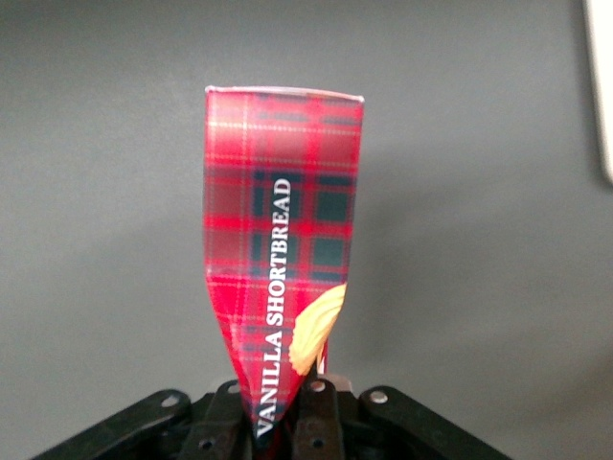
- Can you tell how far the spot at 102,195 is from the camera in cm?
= 36.6
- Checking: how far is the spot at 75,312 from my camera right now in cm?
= 39.0
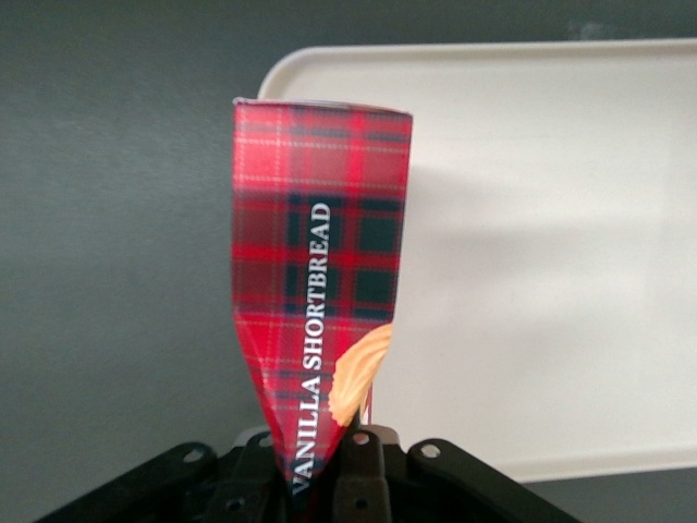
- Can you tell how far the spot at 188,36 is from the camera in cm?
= 22.5
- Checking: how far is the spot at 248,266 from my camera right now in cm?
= 9.3
